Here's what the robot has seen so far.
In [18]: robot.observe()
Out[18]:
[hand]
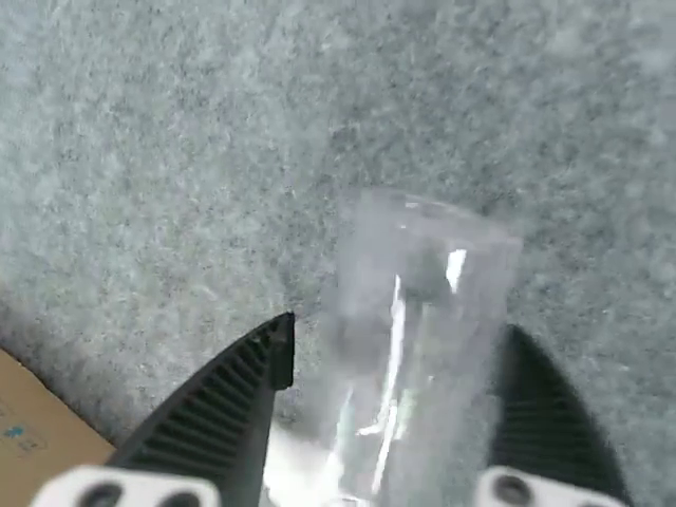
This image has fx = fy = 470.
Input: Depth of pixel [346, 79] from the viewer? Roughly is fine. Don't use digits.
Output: seventeen centimetres
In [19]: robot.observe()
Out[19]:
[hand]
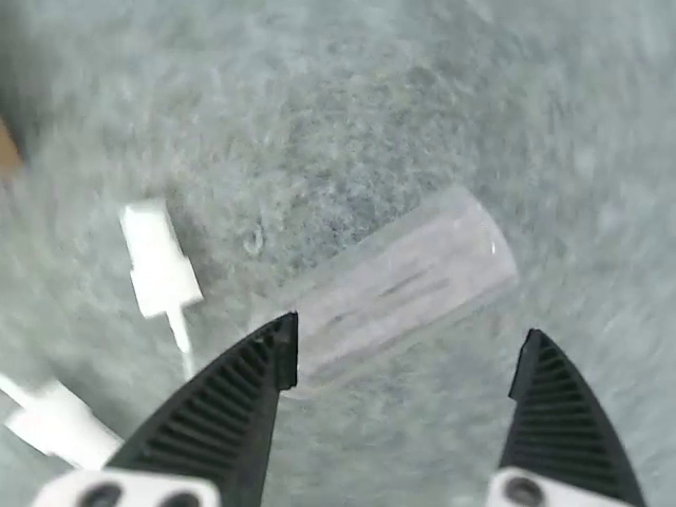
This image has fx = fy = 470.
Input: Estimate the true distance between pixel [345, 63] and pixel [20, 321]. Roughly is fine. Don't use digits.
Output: seventeen centimetres
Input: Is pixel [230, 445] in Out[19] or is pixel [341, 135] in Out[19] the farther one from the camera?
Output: pixel [341, 135] in Out[19]
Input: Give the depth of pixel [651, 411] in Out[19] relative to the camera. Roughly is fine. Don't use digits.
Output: twenty centimetres
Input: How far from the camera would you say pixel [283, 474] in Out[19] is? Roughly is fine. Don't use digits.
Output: twenty centimetres
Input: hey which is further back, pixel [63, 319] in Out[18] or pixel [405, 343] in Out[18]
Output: pixel [63, 319] in Out[18]
